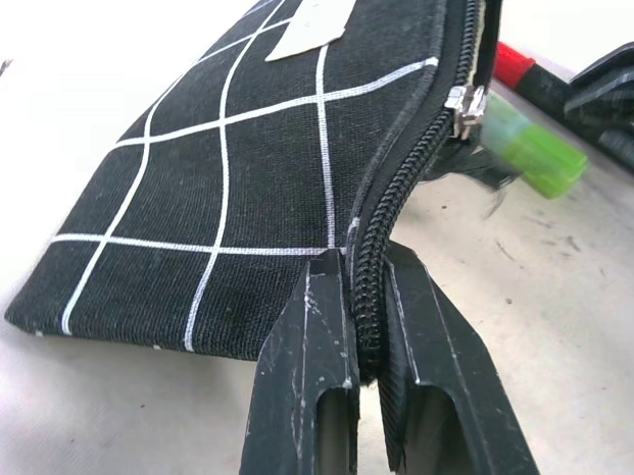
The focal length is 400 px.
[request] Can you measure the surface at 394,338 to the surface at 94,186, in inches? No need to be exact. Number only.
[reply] 6
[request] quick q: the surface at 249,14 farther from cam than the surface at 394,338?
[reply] Yes
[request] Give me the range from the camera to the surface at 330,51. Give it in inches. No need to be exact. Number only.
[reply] 5
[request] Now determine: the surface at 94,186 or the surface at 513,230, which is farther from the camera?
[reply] surface at 513,230
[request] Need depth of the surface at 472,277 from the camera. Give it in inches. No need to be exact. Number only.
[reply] 7
